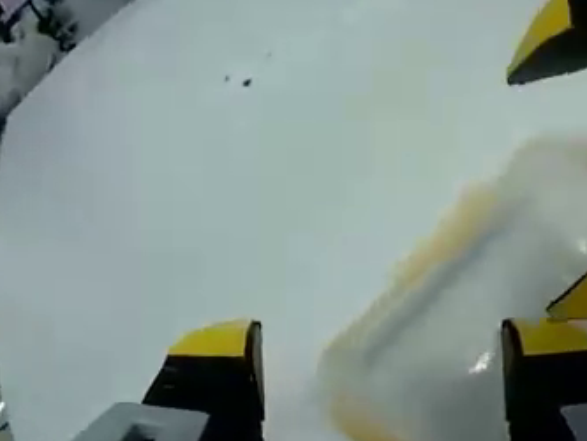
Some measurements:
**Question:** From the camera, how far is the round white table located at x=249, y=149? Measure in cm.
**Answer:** It's roughly 33.2 cm from the lens.

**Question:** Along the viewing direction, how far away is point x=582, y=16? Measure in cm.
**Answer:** 8.5 cm, roughly.

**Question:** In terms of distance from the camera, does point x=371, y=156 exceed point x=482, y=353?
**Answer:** Yes

